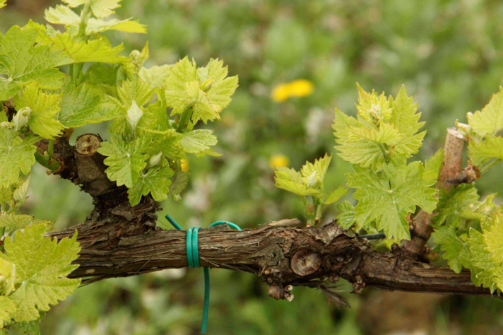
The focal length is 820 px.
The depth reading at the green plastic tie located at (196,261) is 521 millimetres.
